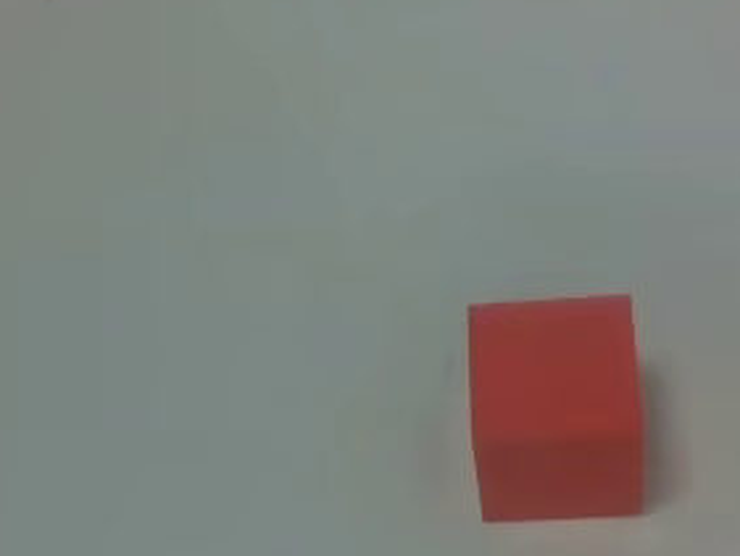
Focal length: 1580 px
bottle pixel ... No bottle in view
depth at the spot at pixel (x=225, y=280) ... 42.3 cm
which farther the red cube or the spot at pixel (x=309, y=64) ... The spot at pixel (x=309, y=64)
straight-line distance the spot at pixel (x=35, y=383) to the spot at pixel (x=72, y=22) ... 14.5 cm
